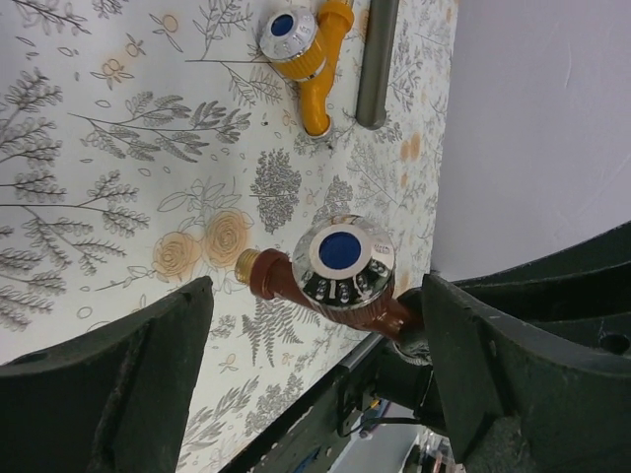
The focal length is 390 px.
How much more must the gripper move forward for its fingers to be level with the orange faucet @ (303, 49) (mm)? 156 mm
Is the gripper pointing at the orange faucet @ (303, 49) tightly enough, meaning within 13 mm? (yes/no) No
